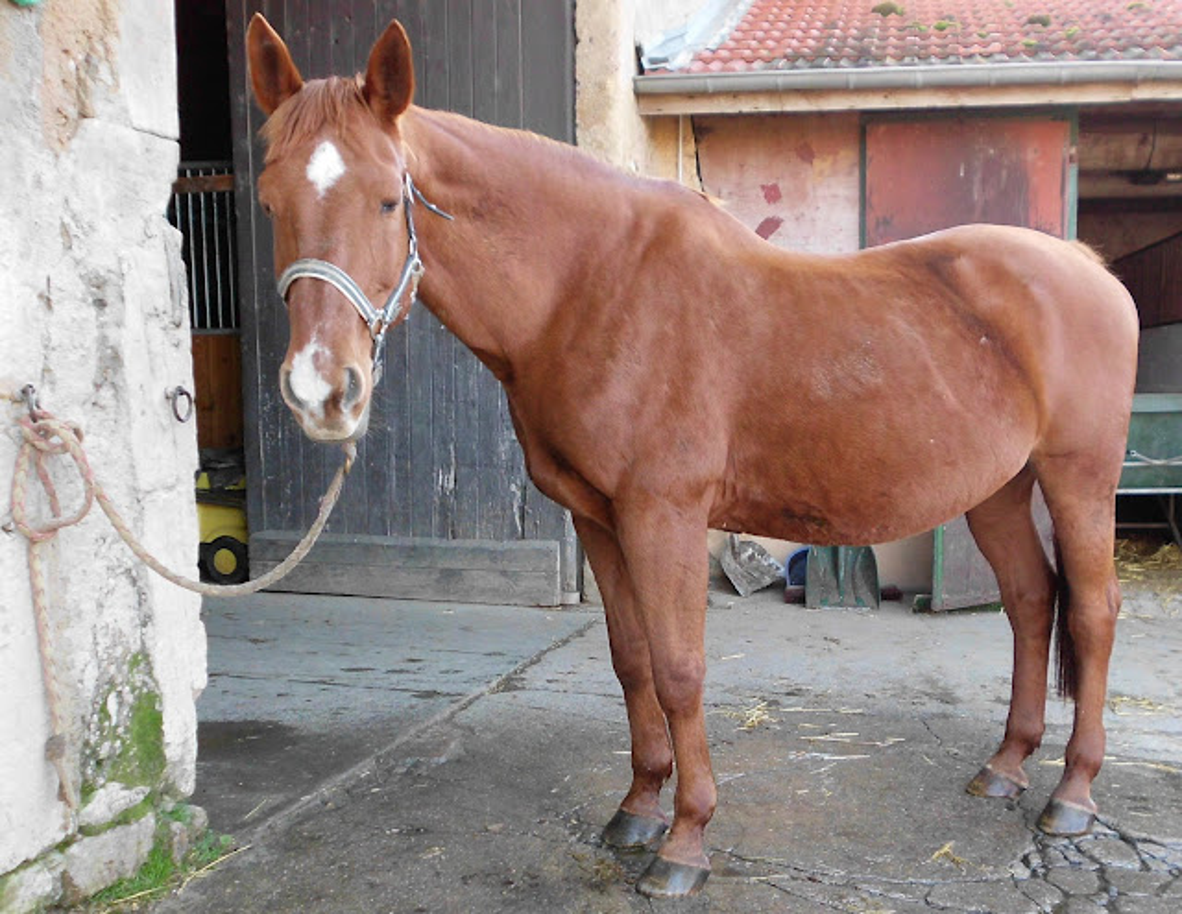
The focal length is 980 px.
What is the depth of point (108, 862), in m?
2.43
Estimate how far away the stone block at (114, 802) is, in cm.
245.7
